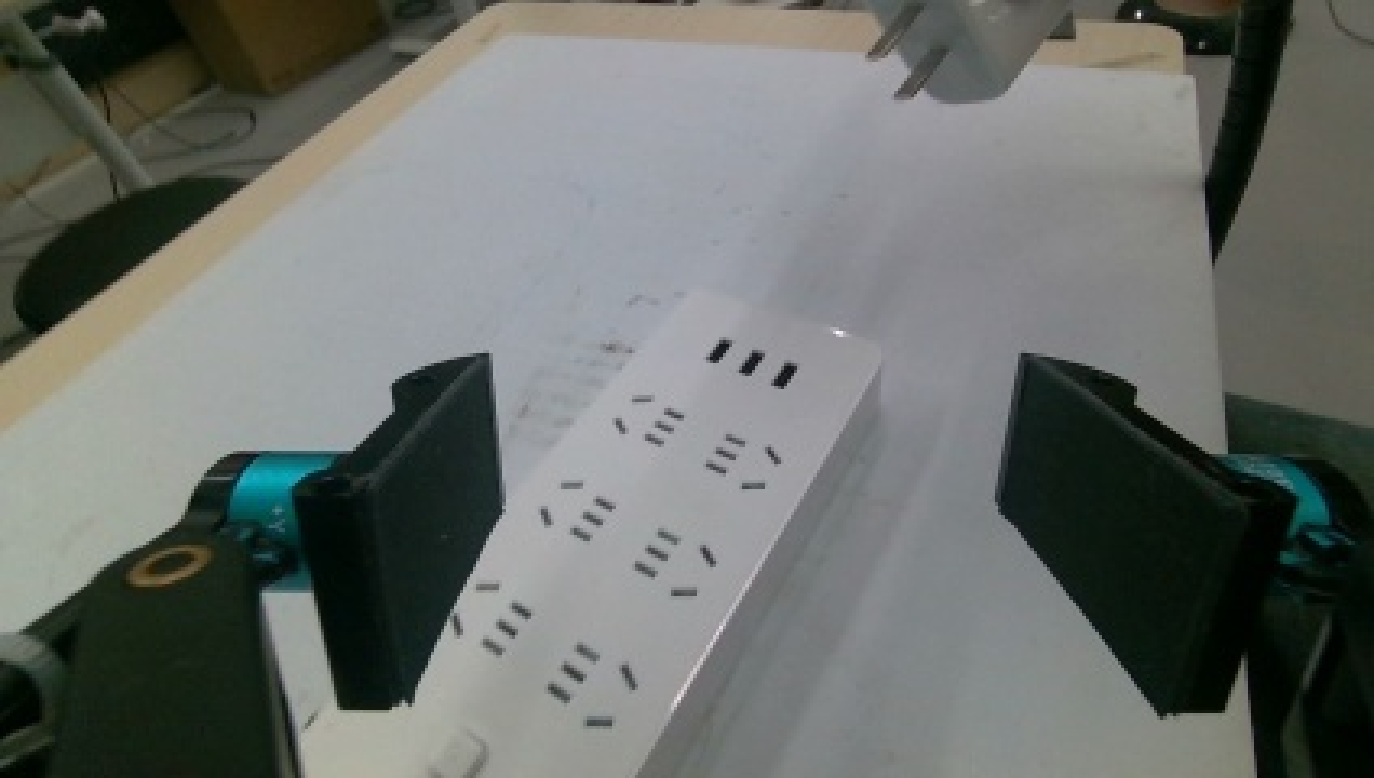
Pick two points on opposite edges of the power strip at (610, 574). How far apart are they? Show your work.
Physical span ≈ 8.9 cm
Edges: (518, 494), (726, 675)
Span in pixels = √((726 - 518)² + (675 - 494)²) = 276 px
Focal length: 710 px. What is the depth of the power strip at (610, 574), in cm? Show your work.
Depth = focal length · physical span / span in pixels = 710 · 8.9 / 276 = 22.9 cm
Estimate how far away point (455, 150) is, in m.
0.463
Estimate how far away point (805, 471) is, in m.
0.231
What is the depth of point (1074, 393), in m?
0.092
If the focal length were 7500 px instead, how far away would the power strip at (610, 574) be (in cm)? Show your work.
Depth = focal length · physical span / span in pixels = 7500 · 8.9 / 276 = 241.8 cm
